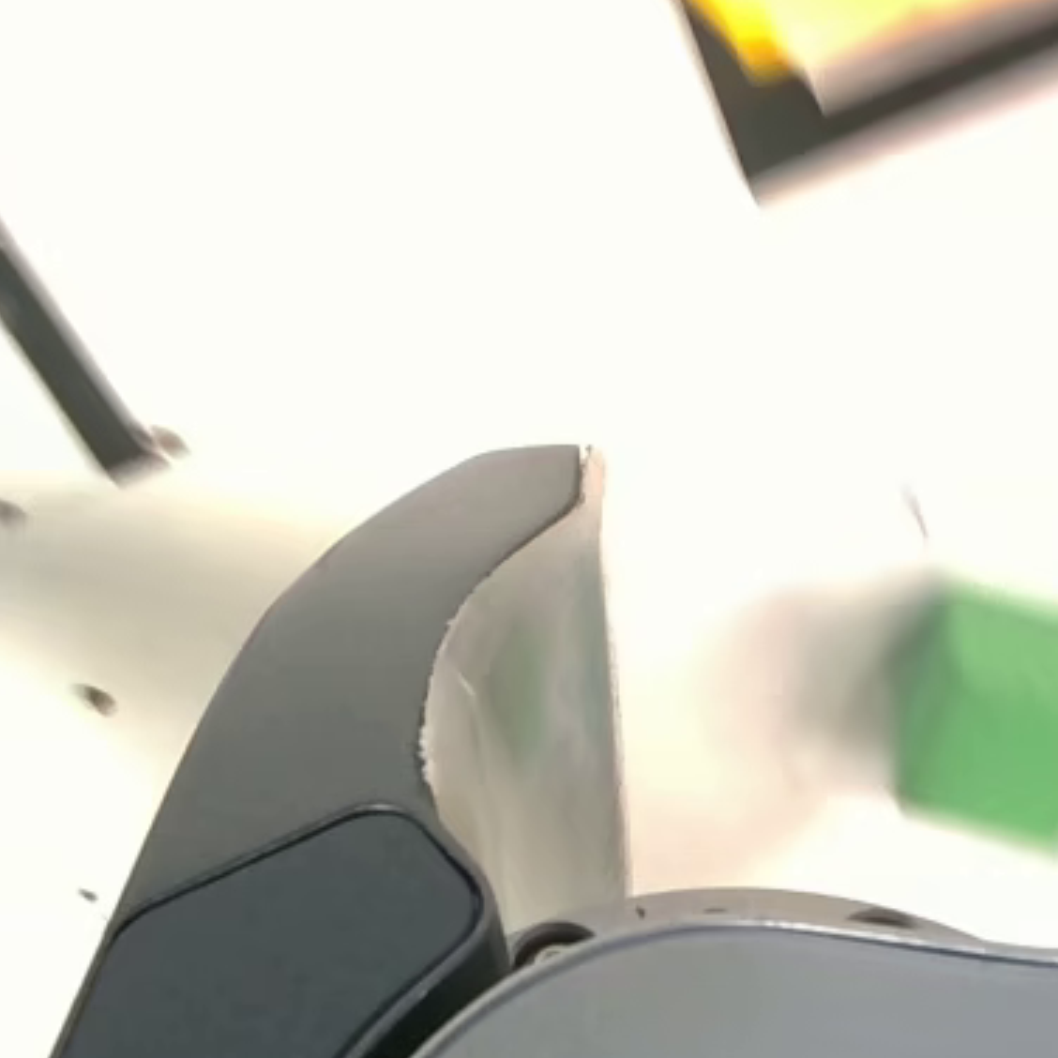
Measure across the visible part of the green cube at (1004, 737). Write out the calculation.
True size ≈ 5.3 cm
Edge pixels: (978, 825), (1043, 607)
Size in the image = √((1043 − 978)² + (825 − 607)²) = 227 px
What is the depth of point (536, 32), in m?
0.220
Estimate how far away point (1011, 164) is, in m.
0.213
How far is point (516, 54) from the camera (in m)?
0.222
